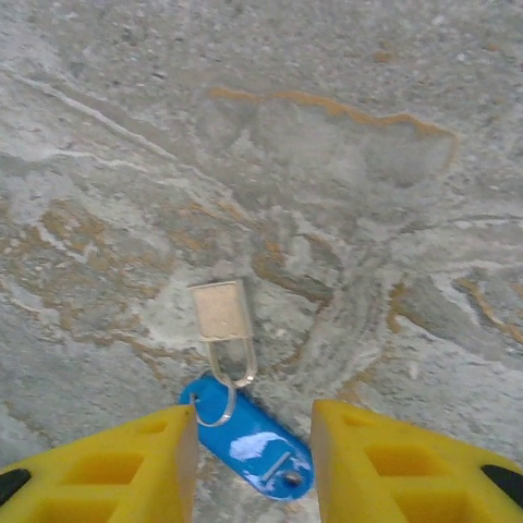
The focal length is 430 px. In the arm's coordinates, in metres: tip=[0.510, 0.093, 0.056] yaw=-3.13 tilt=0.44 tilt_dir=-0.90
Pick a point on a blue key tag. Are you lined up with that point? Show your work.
Blue key tag: at (251, 441)
Spot straight below the gripper: (287, 369)
Error right in the image ~ -0.010 m
Error up in the image ~ -0.022 m
Image right, in the arm's axes = (cos(yaw), sin(yaw)) = (cos(-3.13), sin(-3.13)) = (-1.000, -0.012)
Image up, in the arm's axes = (-sin(yaw), cos(yaw)) = (0.012, -1.000)
Move = error right * image right + error up * image up = -0.010 * (-1.000, -0.012) + (-0.022) * (0.012, -1.000) = (0.010, 0.022) m
Goal = tip + move = (0.510, 0.093) + (0.010, 0.022) = (0.520, 0.115) m
Distance to move = sqrt(0.010**2 + 0.022**2) = 0.024 m
Lined up (within 0.02 m)? 0.024 >= 0.02, so no
